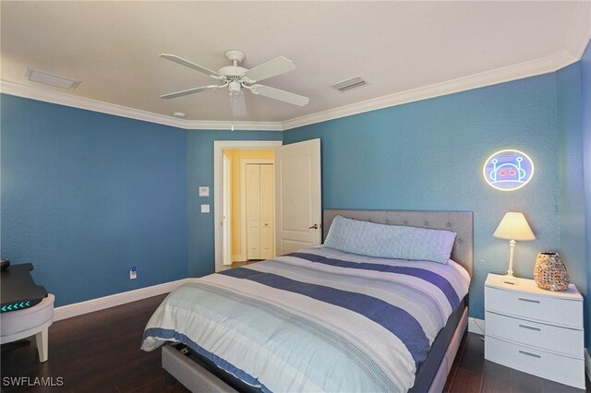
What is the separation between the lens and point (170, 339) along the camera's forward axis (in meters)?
1.78

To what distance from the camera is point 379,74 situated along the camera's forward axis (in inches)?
102

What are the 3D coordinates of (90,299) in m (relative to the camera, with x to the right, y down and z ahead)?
(-2.43, 1.22, 3.22)

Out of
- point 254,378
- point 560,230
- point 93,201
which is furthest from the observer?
point 93,201

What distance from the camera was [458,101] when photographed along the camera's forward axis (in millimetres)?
2783

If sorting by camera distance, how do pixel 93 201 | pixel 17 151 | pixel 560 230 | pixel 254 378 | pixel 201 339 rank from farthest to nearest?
pixel 93 201
pixel 17 151
pixel 560 230
pixel 201 339
pixel 254 378

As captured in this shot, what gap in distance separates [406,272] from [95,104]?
12.6 ft

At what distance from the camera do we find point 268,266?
2.40m

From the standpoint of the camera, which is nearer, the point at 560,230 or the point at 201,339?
the point at 201,339

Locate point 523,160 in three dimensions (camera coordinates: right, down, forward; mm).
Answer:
(2047, -320, 2453)

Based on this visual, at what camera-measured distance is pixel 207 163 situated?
4227 millimetres

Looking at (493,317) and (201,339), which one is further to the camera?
(493,317)

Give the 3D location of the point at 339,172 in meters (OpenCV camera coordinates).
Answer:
(0.60, -0.33, 3.73)

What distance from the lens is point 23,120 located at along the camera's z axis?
2818 millimetres

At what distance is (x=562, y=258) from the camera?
2277 millimetres

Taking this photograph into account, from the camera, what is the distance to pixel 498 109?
101 inches

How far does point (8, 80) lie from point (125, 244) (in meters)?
2.04

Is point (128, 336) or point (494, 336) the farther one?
point (128, 336)

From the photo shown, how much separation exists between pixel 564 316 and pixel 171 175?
442cm

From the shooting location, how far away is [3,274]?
223 cm

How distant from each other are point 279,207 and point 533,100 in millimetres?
3138

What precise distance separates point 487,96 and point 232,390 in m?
3.17

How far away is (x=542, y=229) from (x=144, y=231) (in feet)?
14.5
